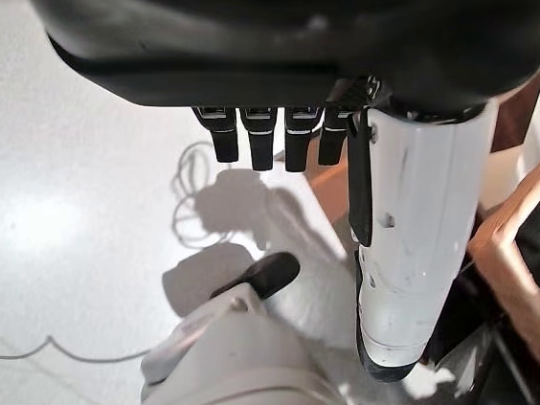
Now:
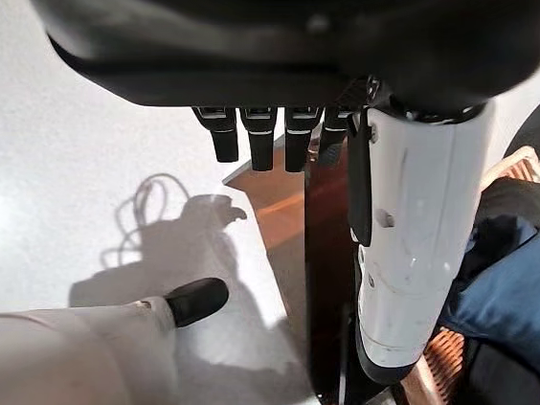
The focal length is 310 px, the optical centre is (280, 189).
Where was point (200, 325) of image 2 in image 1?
[279, 294]
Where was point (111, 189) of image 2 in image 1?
[173, 183]
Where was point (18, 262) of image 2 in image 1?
[111, 263]
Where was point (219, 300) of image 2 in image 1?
[292, 271]
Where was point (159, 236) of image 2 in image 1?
[225, 220]
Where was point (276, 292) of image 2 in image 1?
[343, 256]
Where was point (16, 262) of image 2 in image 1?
[109, 263]
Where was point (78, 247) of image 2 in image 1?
[158, 241]
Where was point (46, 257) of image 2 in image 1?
[133, 254]
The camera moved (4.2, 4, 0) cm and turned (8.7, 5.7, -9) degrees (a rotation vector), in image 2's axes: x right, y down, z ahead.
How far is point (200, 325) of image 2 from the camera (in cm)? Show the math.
Same point in image 1: (279, 294)
Lens distortion: small
Without the rotation = (279, 294) rotated by (-8.7, -5.7, 9) degrees = (225, 347)
Parallax in x = 225 - 200 = 25 px
Pixels from centre = 225 - 280 = -55 px
Depth = (focal length · move right - pixels from centre · move ahead) / parallax = (310 · 4.2 - (-55) · 0) / 25 = (1302 - 0) / 25 = 1302 / 25 = 52.1 cm
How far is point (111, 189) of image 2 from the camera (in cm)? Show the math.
Same point in image 1: (173, 183)
Lens distortion: small
Without the rotation = (173, 183) rotated by (-8.7, -5.7, 9) degrees = (135, 211)
Parallax in x = 135 - 111 = 24 px
Pixels from centre = 135 - 280 = -145 px
Depth = (focal length · move right - pixels from centre · move ahead) / parallax = (310 · 4.2 - (-145) · 0) / 24 = (1302 - 0) / 24 = 1302 / 24 = 54.2 cm
